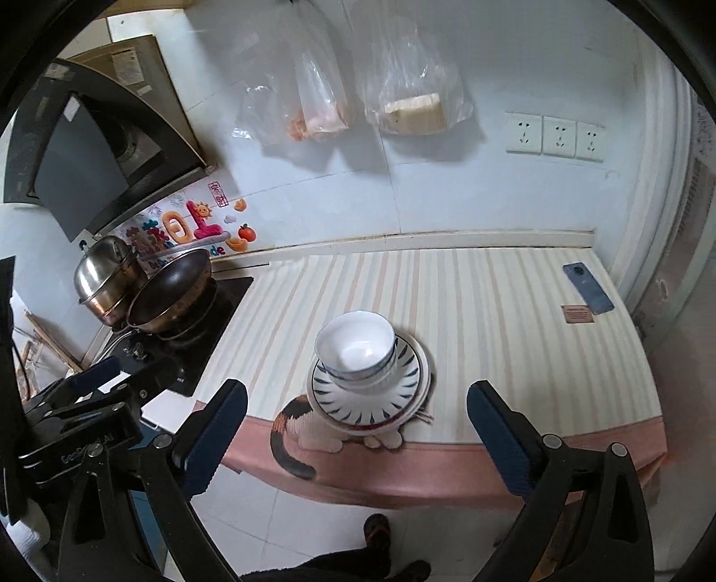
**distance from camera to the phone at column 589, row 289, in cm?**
45.6

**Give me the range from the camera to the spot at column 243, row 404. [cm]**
11.0

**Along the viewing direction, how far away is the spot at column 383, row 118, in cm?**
40.5

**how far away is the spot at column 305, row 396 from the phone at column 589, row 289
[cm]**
64.7

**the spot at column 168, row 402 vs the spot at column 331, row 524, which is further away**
spot at column 331, row 524

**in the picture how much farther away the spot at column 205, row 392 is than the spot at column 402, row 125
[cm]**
13.0

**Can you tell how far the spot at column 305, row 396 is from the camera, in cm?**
48.0

